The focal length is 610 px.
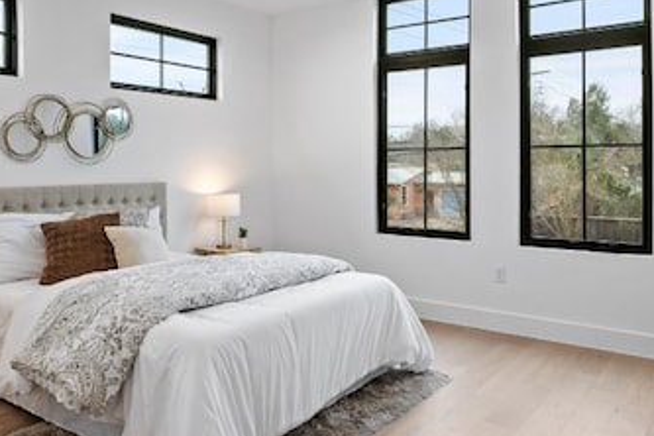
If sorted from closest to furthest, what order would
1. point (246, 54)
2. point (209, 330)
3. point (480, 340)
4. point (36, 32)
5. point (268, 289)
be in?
1. point (209, 330)
2. point (268, 289)
3. point (36, 32)
4. point (480, 340)
5. point (246, 54)

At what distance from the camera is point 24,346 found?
2.78 m

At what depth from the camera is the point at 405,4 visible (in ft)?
16.7

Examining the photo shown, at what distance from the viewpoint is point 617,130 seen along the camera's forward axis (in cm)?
425

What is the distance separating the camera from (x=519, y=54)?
4.54 m

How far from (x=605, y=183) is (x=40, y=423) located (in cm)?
383

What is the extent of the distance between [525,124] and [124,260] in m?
3.01

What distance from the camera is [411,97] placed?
5.12 m

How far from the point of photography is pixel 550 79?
447cm

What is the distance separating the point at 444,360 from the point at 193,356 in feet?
7.33

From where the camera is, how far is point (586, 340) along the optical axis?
4.38m

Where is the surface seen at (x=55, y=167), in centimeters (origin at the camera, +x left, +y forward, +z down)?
(185, 402, -34)

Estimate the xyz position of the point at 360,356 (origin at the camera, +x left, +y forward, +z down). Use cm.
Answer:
(-17, 325, 72)

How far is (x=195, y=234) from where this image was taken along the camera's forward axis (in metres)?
5.10

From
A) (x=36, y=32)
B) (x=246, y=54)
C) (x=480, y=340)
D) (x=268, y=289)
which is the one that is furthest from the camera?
(x=246, y=54)

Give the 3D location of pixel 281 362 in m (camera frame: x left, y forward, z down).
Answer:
(0.20, 2.63, 0.61)

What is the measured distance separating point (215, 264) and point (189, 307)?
2.15 ft

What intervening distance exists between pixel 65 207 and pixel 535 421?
313cm

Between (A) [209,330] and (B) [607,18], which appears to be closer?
(A) [209,330]

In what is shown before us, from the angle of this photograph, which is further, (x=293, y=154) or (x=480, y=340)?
(x=293, y=154)

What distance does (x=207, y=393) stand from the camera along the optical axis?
2217mm

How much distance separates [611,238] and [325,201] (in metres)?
2.38

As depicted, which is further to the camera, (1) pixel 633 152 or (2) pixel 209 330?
(1) pixel 633 152
